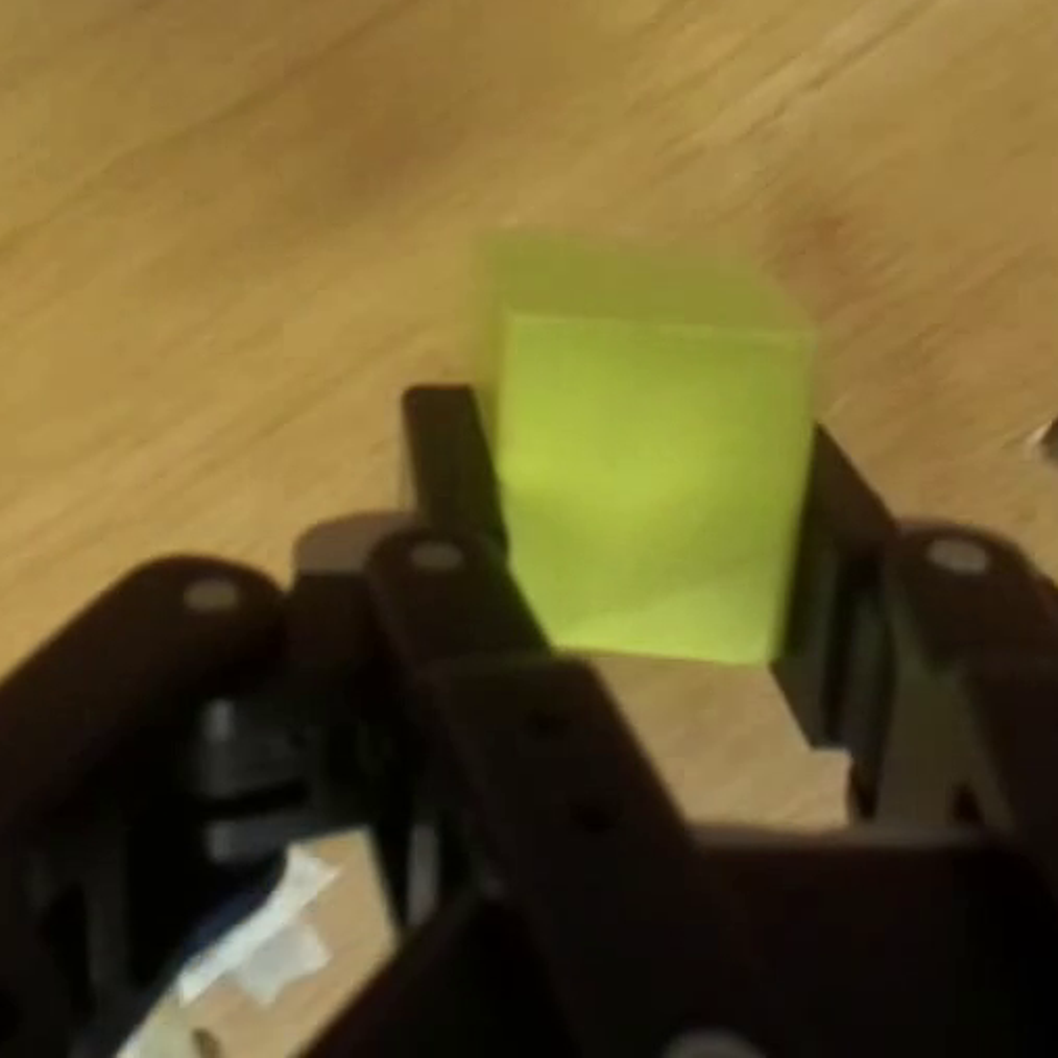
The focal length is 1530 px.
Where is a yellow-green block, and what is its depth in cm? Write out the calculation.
Position in the image: (652, 476)
Endpoints: (648, 247), (648, 656)
Size in the image = 656 − 247 = 409 px
True size ≈ 4.2 cm
Depth = focal length × true size / size in the image = 1530 × 4.2 / 409 = 15.7 cm
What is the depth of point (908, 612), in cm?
11.9
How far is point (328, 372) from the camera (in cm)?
20.9
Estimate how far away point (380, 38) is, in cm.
20.2
